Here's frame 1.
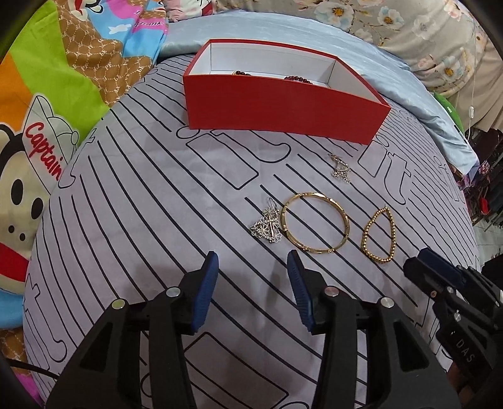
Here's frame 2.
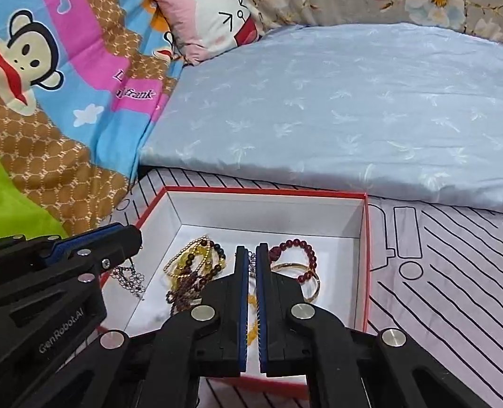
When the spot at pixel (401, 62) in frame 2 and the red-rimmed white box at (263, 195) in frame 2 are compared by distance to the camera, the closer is the red-rimmed white box at (263, 195) in frame 2.
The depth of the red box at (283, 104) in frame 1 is seventeen centimetres.
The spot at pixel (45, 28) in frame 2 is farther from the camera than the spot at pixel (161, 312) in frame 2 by eleven centimetres.
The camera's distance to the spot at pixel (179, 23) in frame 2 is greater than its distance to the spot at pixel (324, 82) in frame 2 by twenty centimetres.
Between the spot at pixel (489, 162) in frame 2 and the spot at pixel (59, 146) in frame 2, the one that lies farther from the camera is the spot at pixel (59, 146) in frame 2.
